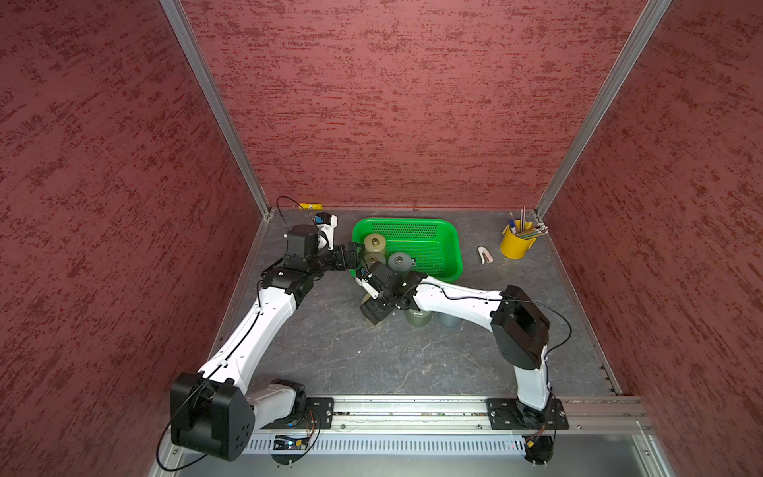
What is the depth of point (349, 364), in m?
0.839
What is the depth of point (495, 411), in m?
0.756
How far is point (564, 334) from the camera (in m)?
0.902
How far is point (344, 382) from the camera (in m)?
0.809
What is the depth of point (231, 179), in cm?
102.5
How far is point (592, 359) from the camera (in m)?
0.855
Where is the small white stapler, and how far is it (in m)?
(482, 251), 1.072 m
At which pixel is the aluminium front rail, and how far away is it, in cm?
(412, 416), 76.8 cm
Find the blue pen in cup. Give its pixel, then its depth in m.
(512, 224), 1.032 m
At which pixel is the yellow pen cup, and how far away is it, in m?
(516, 245), 1.031 m
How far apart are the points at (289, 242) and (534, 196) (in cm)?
104.6
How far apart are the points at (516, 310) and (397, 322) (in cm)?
45.3
